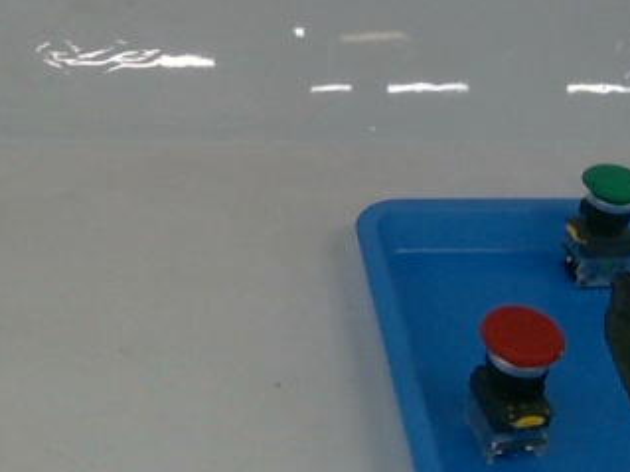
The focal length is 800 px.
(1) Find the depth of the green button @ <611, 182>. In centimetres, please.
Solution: It's about 48.9 centimetres away.
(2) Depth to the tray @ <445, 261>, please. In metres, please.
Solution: About 0.539 metres from the camera.
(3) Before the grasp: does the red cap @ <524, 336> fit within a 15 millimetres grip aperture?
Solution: no
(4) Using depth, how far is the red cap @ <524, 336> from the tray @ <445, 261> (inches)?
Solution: 6.5 inches
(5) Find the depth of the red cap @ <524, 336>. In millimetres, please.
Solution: Estimated at 374 millimetres.
